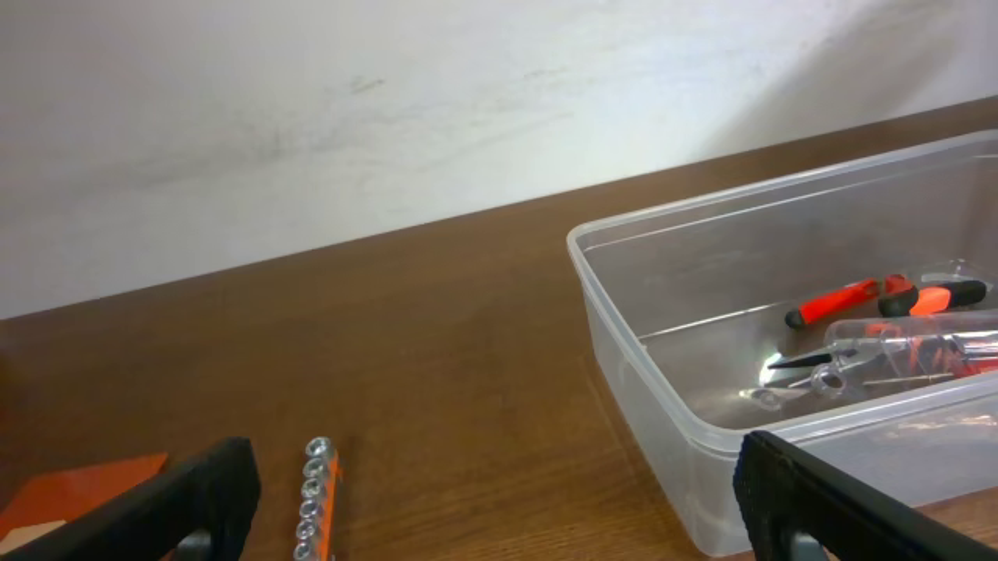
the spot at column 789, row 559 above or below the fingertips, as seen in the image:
below
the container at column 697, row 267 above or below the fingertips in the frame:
above
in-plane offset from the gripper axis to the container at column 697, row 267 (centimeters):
14 to the right; 7 down
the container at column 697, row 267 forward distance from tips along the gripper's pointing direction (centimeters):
25
